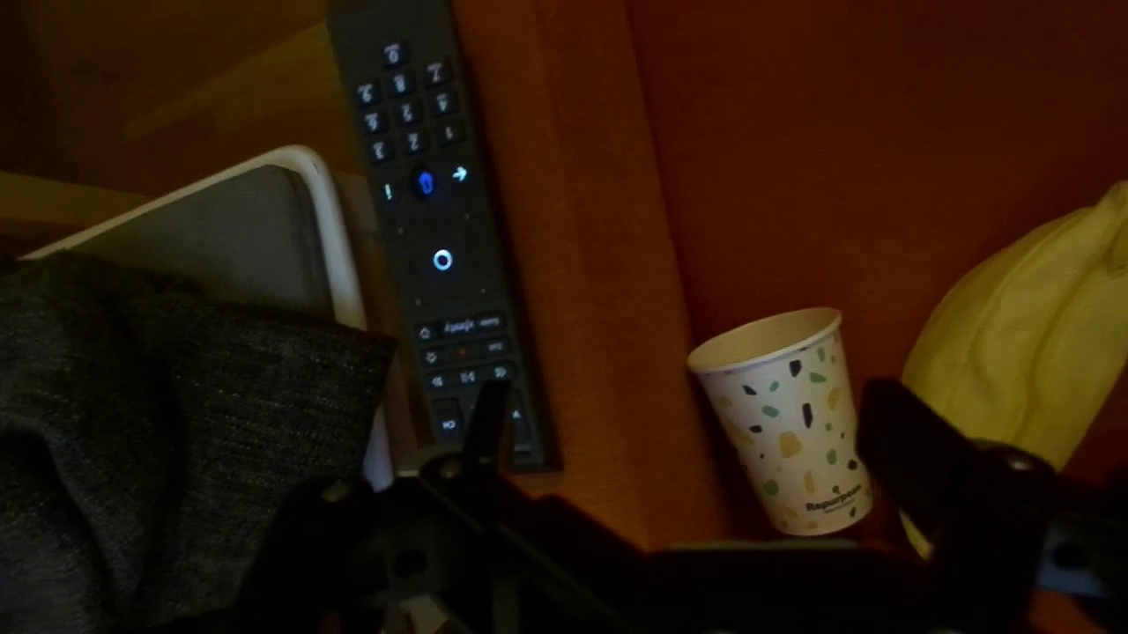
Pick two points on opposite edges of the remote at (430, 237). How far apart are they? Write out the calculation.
True size ≈ 4.4 cm
Edges: (383, 249), (500, 221)
Size in the image = √((500 − 383)² + (249 − 221)²) = 120 px
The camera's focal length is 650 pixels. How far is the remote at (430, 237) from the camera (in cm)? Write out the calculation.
Distance = focal length × true size / size in the image = 650 × 4.4 / 120 = 23.8 cm
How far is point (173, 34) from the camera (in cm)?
119.0
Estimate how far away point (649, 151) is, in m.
0.393
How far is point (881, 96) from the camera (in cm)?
37.9
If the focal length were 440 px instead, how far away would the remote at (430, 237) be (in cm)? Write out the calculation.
Distance = focal length × true size / size in the image = 440 × 4.4 / 120 = 16.1 cm
